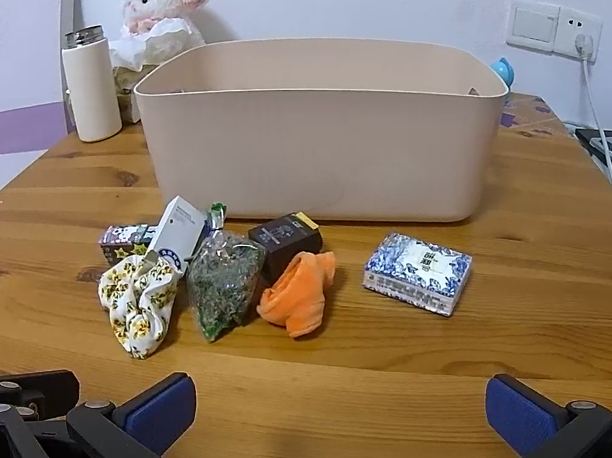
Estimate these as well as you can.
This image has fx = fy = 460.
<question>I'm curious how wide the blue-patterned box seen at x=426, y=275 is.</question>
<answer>6.6 centimetres</answer>
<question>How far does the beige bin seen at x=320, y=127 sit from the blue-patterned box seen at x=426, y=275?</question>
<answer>12.8 centimetres</answer>
